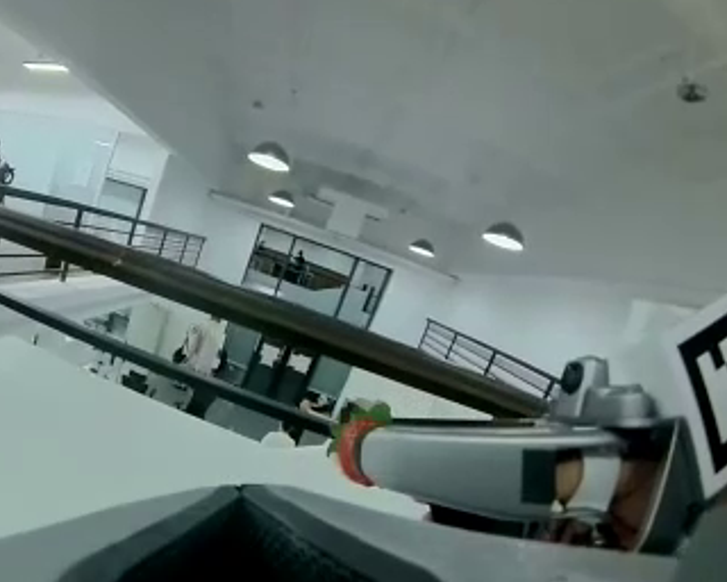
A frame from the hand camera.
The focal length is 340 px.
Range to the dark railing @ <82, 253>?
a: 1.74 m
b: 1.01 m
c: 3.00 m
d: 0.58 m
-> d: 0.58 m
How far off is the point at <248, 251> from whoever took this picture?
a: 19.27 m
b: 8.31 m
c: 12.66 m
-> b: 8.31 m
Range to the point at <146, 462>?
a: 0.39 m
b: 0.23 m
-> a: 0.39 m
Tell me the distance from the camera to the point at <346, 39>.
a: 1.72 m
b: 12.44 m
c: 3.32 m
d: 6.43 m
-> c: 3.32 m
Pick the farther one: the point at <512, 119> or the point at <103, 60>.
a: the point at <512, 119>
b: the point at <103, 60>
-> a: the point at <512, 119>
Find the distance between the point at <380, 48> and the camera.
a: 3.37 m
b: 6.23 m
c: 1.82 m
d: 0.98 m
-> a: 3.37 m
